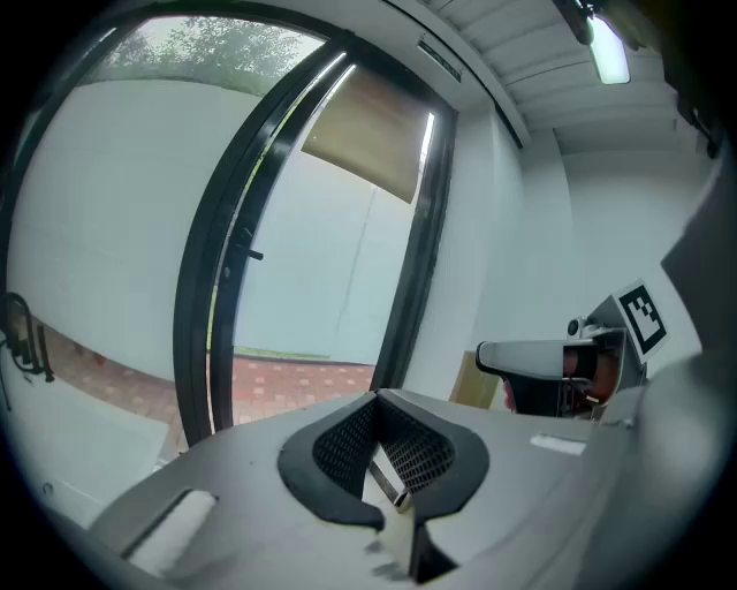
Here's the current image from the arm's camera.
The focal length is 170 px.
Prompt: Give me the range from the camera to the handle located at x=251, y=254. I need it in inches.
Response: approx. 21.2in

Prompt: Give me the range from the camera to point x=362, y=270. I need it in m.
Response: approx. 0.754m

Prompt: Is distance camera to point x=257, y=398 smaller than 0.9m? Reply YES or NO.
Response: NO

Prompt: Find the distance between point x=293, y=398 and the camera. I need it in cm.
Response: approx. 146.1cm

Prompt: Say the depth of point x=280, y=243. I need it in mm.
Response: approx. 591mm

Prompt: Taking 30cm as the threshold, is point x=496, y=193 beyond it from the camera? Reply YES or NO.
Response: YES

